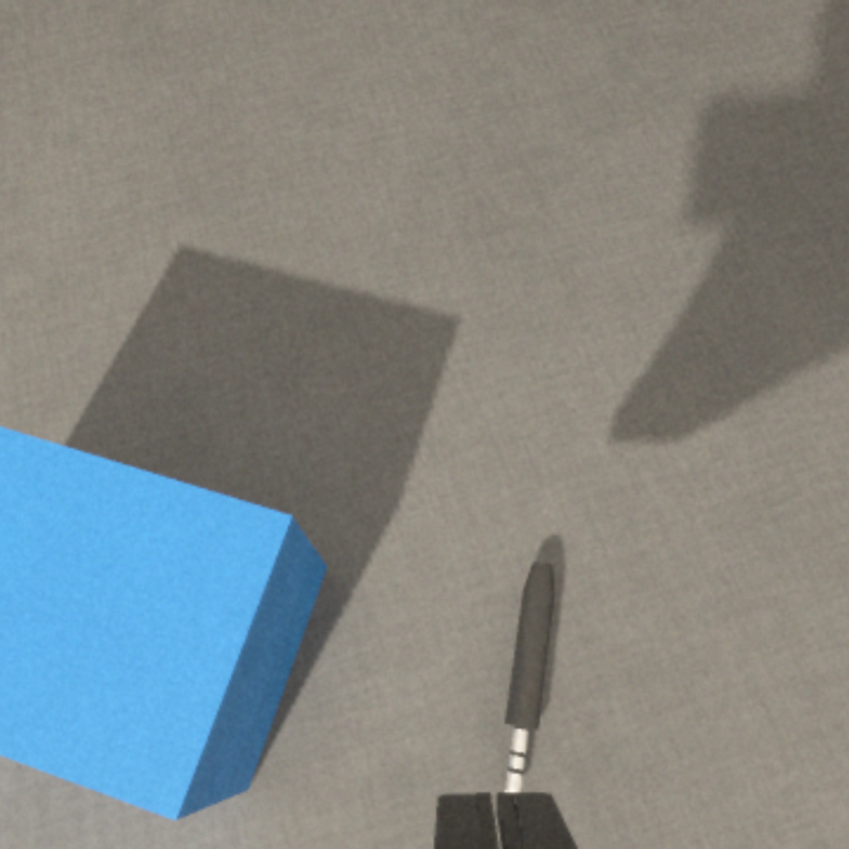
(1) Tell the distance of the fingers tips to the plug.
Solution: ~0.060 metres
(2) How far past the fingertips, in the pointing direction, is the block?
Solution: ~0.026 metres
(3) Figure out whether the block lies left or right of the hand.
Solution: Left
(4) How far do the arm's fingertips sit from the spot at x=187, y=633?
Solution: ~0.060 metres
